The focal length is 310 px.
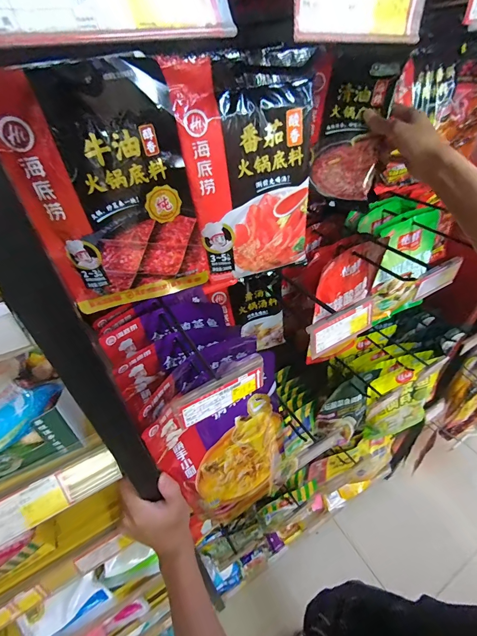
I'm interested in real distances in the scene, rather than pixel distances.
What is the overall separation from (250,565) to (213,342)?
106.3 centimetres

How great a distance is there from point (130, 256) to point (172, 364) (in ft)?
0.567

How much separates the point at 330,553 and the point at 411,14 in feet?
5.383

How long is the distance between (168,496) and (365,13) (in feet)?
1.595

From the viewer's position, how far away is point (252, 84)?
0.299 meters

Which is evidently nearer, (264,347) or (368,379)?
(264,347)

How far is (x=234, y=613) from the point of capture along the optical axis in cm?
134.0

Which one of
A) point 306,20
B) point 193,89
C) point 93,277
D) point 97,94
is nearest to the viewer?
point 306,20

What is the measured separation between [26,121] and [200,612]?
0.547 m

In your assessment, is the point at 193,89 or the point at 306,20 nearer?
the point at 306,20

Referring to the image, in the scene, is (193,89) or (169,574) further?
(169,574)

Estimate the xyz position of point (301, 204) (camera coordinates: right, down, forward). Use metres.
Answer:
(0.077, -0.138, 0.385)

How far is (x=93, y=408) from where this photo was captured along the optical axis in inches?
10.74

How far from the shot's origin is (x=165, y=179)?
0.309 meters

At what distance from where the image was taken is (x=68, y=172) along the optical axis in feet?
0.931

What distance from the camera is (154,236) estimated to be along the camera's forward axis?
341mm

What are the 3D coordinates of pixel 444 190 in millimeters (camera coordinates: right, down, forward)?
(278, -172, 424)

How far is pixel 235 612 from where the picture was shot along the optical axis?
1.342 metres

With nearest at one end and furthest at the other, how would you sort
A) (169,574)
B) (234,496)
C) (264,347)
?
(169,574), (234,496), (264,347)

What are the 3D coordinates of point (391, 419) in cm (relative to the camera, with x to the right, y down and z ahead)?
(41.9, 27.9, 86.2)

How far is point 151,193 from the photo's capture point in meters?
0.312

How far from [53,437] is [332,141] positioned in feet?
1.823

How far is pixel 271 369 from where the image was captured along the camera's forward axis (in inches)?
28.02
